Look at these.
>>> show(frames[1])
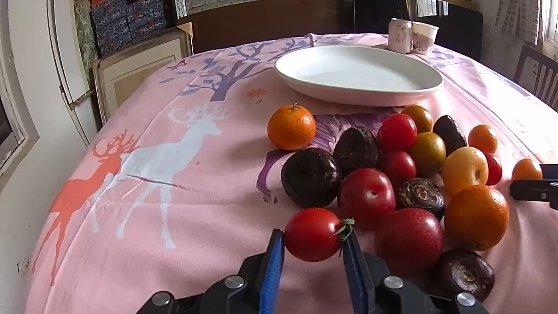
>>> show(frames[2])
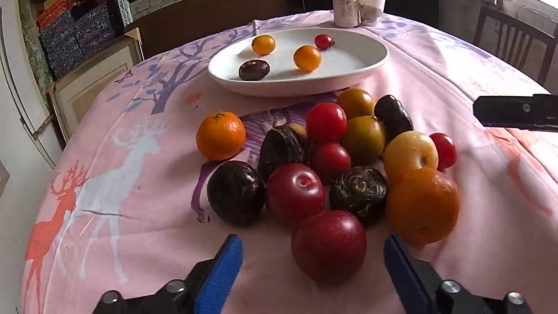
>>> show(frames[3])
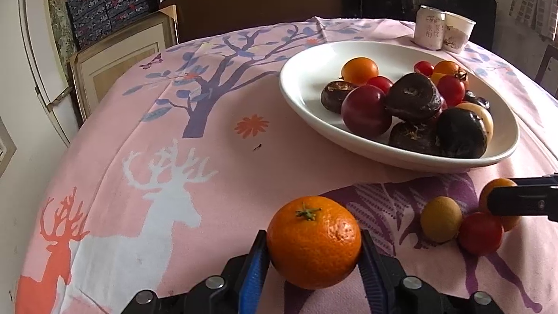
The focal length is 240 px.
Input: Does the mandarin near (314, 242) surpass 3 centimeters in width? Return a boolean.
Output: True
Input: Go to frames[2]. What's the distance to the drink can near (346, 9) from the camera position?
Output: Around 48.0 centimeters.
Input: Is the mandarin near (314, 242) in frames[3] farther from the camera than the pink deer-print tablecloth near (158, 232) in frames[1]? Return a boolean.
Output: False
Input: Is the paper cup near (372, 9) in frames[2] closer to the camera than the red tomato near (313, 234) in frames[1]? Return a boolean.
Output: False
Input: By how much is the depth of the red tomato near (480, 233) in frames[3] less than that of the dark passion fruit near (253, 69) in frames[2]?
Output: 16.6 centimeters.
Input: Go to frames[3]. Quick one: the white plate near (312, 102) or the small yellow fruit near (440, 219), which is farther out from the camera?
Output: The white plate.
